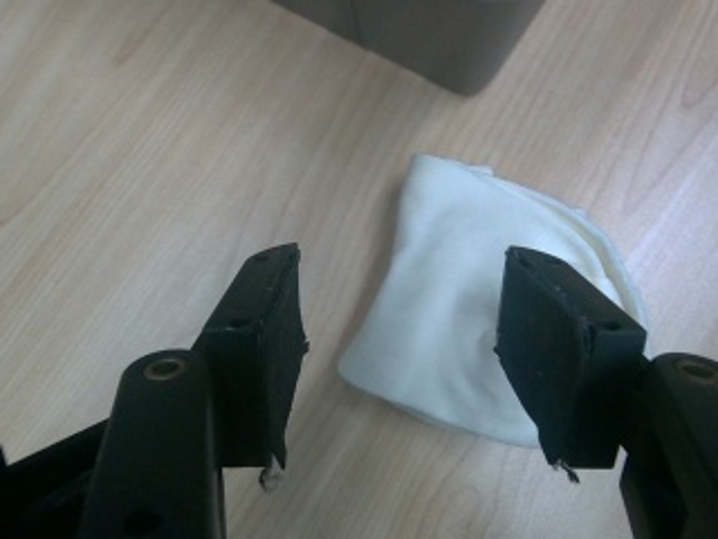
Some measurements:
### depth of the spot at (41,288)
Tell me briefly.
I'd say 21.0 centimeters.

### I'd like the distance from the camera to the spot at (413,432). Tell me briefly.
18.6 centimeters or so.

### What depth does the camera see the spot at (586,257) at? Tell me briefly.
Somewhere near 16.8 centimeters.

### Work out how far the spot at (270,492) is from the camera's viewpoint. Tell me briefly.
The camera is 18.7 centimeters from the spot at (270,492).

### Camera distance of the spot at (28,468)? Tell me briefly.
6.2 centimeters.

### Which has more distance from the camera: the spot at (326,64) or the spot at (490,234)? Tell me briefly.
The spot at (326,64) is deeper.

